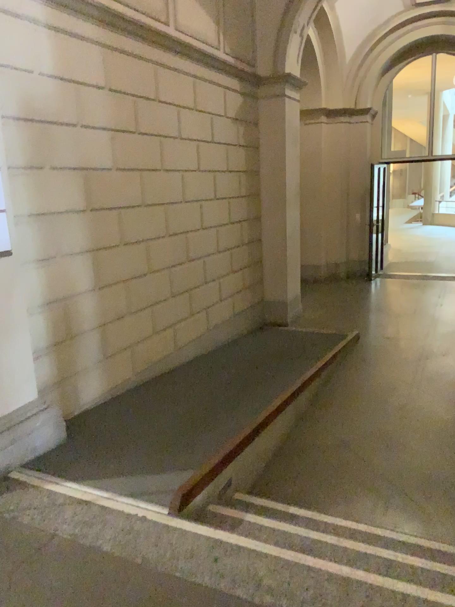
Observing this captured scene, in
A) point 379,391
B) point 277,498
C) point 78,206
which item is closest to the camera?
point 277,498

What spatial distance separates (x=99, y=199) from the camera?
3.66 m

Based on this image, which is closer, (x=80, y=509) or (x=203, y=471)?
(x=80, y=509)

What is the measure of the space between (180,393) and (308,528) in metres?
1.74

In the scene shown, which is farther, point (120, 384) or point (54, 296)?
point (120, 384)

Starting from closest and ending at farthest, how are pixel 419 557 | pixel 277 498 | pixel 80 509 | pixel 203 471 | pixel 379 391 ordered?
pixel 419 557
pixel 80 509
pixel 203 471
pixel 277 498
pixel 379 391

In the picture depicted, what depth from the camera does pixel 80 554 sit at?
2.11m

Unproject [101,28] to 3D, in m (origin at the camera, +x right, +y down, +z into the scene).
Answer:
(-0.90, -1.94, 3.58)

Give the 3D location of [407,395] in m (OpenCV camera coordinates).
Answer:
(1.56, 0.82, 4.40)

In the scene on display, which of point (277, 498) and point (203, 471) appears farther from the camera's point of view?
point (277, 498)

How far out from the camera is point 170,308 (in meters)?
4.63

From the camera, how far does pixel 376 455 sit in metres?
3.49

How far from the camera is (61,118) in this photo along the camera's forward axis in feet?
10.7

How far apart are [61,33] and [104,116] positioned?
59 centimetres

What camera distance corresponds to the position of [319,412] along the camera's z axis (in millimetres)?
4184

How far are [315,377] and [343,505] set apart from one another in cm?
162

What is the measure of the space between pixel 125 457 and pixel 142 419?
57 cm

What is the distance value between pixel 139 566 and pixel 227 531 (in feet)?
1.43

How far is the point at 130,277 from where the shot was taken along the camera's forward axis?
13.3ft

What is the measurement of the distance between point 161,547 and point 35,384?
1.35 m

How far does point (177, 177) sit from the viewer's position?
4.61 m

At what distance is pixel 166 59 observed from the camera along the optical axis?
14.2 ft

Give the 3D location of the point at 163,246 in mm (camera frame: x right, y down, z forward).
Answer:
(-573, -486, 4457)
